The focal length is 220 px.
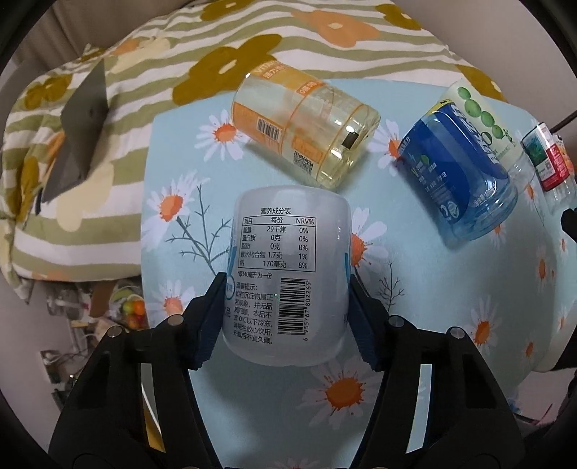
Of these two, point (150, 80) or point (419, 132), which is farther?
point (150, 80)

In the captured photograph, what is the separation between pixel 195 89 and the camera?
0.43m

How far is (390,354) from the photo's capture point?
0.06m

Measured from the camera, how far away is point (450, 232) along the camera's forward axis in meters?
0.14

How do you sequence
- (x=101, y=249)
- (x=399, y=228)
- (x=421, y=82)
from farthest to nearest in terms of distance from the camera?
(x=101, y=249) → (x=421, y=82) → (x=399, y=228)

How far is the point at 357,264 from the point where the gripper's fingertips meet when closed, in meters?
0.05

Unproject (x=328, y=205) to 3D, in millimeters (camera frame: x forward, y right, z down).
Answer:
(92, 17, -7)

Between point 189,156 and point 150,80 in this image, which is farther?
point 150,80

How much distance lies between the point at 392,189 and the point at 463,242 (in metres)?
0.08

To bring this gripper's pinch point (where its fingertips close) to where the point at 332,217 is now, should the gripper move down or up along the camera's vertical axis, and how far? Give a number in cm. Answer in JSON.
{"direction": "up", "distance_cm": 3.6}

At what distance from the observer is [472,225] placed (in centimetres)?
10.6

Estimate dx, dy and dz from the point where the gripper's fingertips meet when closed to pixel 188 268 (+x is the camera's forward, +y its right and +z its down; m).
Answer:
(0.008, -0.067, -0.002)

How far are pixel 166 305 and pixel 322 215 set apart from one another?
0.12 m

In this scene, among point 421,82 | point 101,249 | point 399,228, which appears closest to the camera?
point 399,228

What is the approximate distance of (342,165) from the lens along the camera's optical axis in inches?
4.88

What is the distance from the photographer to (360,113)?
105mm

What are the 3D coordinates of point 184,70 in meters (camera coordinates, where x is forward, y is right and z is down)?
(0.465, -0.284, -0.417)

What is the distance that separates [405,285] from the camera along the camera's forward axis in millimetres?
134

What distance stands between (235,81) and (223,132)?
34.5cm

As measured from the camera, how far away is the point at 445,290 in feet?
0.43

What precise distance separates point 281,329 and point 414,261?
112 millimetres

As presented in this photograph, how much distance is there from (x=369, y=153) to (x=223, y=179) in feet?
0.37

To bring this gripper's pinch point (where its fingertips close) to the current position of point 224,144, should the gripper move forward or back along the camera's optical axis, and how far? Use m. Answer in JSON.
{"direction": "forward", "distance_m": 0.035}

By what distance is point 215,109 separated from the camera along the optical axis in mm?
176

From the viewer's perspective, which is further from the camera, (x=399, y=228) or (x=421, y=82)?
(x=421, y=82)

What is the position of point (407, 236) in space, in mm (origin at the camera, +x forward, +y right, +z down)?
(144, 87, 11)

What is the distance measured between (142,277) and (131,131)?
45.8cm
